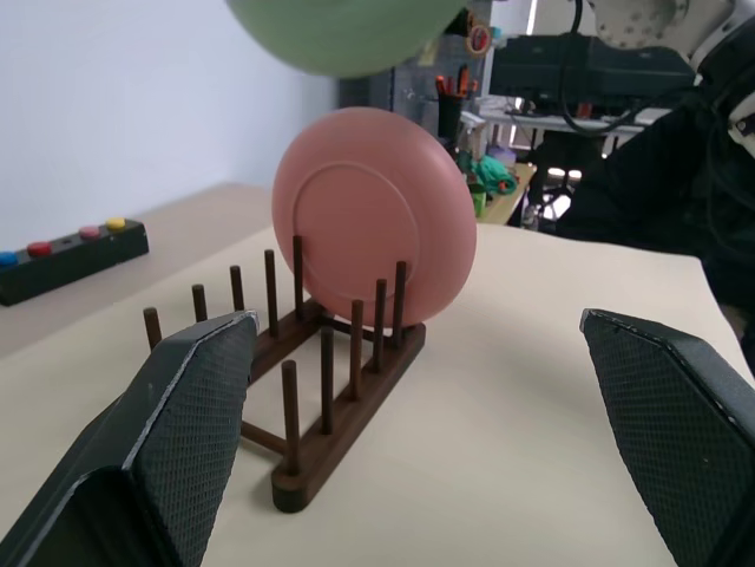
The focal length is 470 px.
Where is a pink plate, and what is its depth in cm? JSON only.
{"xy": [373, 194], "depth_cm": 30.7}
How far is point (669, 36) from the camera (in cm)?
30.2
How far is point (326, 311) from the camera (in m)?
0.397
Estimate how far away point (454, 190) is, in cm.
29.9
